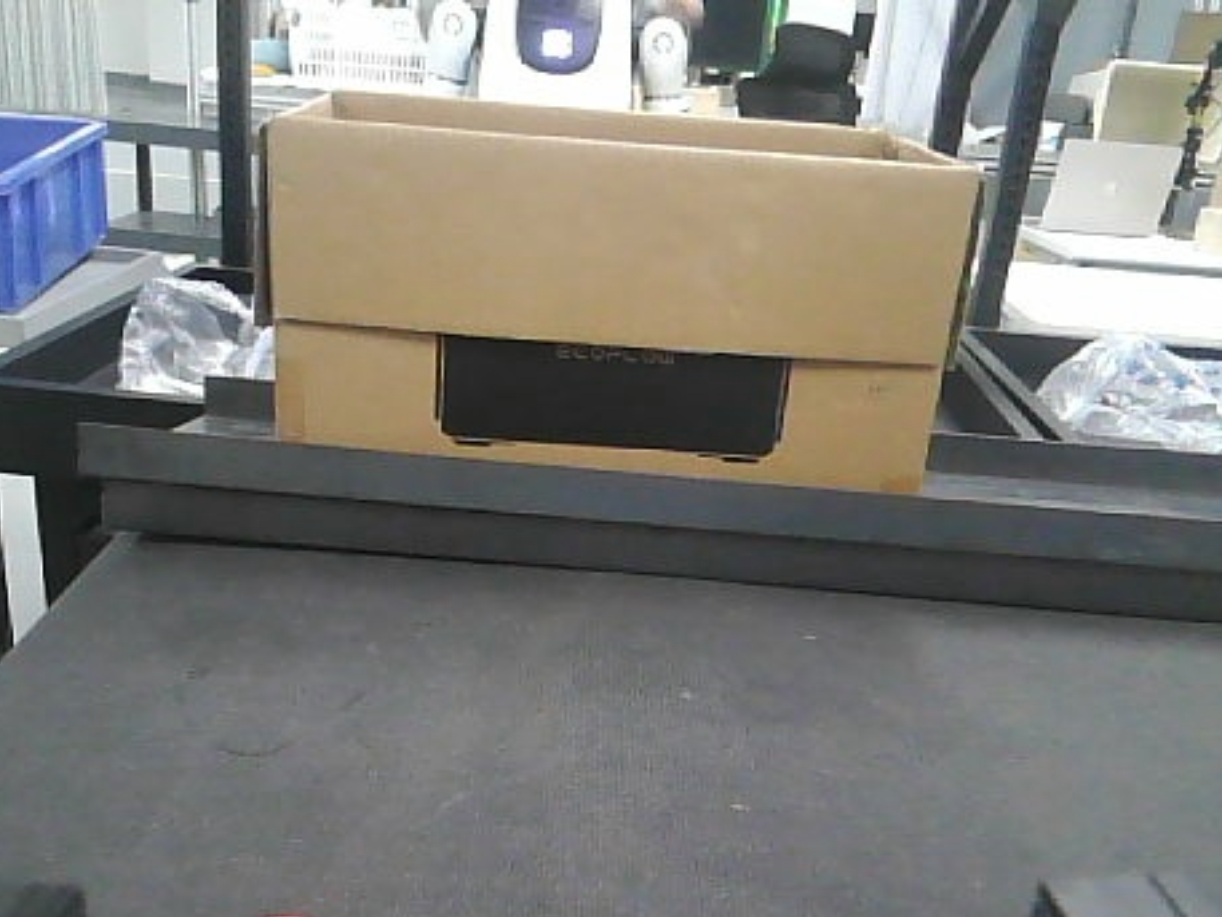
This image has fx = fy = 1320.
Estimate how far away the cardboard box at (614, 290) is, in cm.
87.2
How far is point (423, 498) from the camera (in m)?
0.92
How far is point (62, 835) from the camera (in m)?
0.63
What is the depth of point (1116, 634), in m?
0.91
